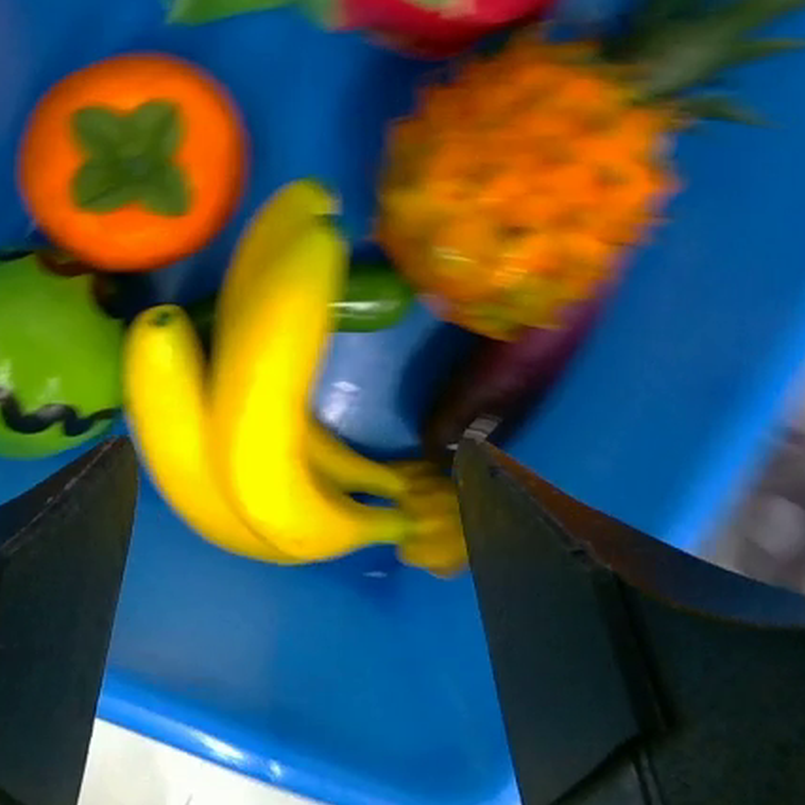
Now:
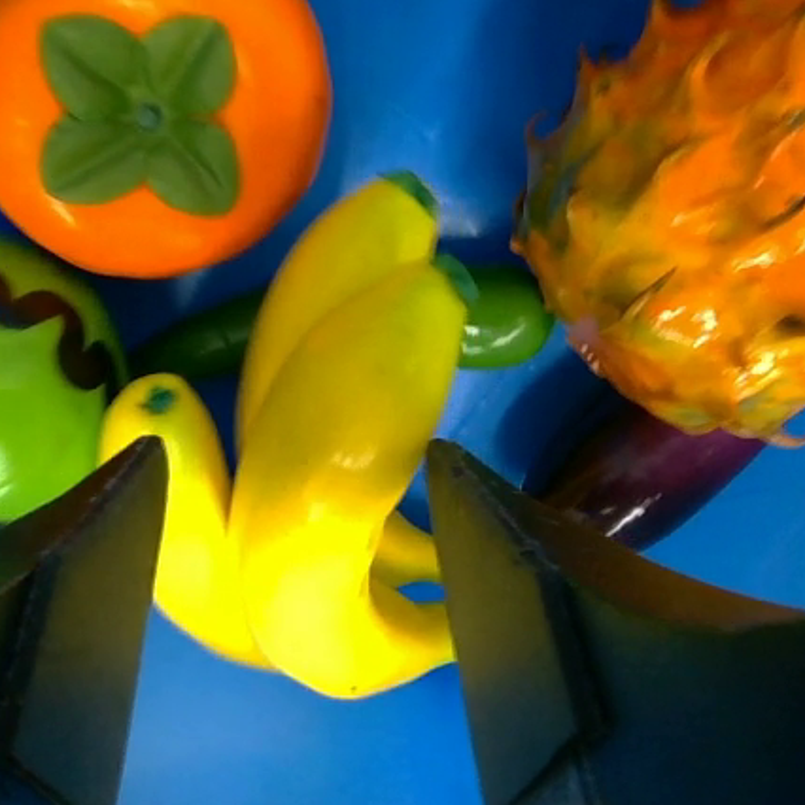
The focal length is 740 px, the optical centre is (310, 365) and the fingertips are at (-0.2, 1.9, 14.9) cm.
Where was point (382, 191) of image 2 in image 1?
[288, 189]
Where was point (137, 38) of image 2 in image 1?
[125, 118]
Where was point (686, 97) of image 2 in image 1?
[442, 125]
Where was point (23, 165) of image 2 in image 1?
[61, 195]
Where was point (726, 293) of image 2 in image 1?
[478, 227]
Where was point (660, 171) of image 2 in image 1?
[431, 165]
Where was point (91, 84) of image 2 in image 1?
[98, 146]
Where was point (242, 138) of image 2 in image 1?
[192, 171]
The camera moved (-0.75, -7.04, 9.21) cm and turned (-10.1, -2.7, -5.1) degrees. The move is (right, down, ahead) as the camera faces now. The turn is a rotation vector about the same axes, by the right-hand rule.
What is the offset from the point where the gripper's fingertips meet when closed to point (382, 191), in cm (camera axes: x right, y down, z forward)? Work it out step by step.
Match in image 1: (288, 189)
Lens distortion: small
With the camera's turn undone = (288, 189) rotated by (10.1, 2.7, 5.1) degrees = (345, 44)
Shift in y = 44 - 191 = -147 px
Pixels from centre = 44 - 365 = -321 px
Depth = (focal length * move down - pixels from centre * move ahead) / shift = (740 * (-7.04) - (-321) * 9.21) / (-147) = (-5209.6 - (-2956.41)) / (-147) = -2253.19 / (-147) = 15.3 cm
Right of the camera = (x - centre x) * depth / focal length = (382 - 310) * 15.3 / 740 = 1.5 cm
Down from the camera = (y - centre y) * depth / focal length = (191 - 365) * 15.3 / 740 = -3.6 cm
Offset = (right, down, depth) - fingertips = (1.5, -3.6, 15.3) - (-0.2, 1.9, 14.9) = (1.7, -5.5, 0.4) cm
Between the fingers? no
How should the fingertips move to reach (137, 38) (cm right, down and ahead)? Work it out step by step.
Match in image 1: (125, 118)
Lens distortion: small
With the camera's turn undone = (125, 118) rotated by (10.1, 2.7, 5.1) degrees = (178, -50)
Shift in y = -50 - 38 = -88 px
Pixels from centre = -50 - 365 = -415 px
Depth = (focal length * move down - pixels from centre * move ahead) / shift = (740 * (-7.04) - (-415) * 9.21) / (-88) = (-5209.6 - (-3822.15)) / (-88) = -1387.45 / (-88) = 15.8 cm
Right of the camera = (x - centre x) * depth / focal length = (137 - 310) * 15.8 / 740 = -3.7 cm
Down from the camera = (y - centre y) * depth / focal length = (38 - 365) * 15.8 / 740 = -7.0 cm
Offset = (right, down, depth) - fingertips = (-3.7, -7.0, 15.8) - (-0.2, 1.9, 14.9) = (-3.5, -8.9, 0.9) cm
Between the fingers? no
